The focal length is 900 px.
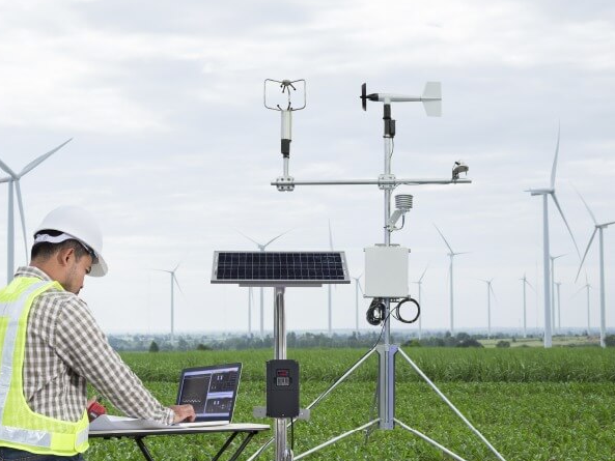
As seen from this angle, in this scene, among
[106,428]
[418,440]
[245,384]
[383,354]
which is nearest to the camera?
[106,428]

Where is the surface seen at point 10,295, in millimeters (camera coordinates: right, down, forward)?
(-1174, 259, 3537)

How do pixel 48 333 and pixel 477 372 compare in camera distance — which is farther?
pixel 477 372

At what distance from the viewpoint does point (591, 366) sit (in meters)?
21.6

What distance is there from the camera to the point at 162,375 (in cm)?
2298

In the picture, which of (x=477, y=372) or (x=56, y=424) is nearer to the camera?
(x=56, y=424)

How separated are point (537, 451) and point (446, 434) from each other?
1190 millimetres

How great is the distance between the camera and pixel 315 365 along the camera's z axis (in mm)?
22148

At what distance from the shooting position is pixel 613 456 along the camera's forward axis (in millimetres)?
9459

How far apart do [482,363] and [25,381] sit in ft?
63.6

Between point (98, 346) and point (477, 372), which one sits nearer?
point (98, 346)

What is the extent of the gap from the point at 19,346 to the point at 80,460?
1.73ft

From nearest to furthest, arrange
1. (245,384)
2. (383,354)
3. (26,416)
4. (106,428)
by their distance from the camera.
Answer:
1. (26,416)
2. (106,428)
3. (383,354)
4. (245,384)

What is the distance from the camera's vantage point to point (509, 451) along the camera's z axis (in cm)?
994

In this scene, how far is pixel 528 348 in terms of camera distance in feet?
102

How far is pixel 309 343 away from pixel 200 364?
26927 millimetres

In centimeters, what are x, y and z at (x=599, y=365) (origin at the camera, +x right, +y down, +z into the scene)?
(697, 322, 2154)

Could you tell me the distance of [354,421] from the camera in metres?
12.0

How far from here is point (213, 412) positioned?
16.0ft

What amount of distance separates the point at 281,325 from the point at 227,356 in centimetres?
2407

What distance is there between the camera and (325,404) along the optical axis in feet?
49.3

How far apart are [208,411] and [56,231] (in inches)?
62.3

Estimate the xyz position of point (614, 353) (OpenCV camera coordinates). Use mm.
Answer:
(7939, 3194, 23363)
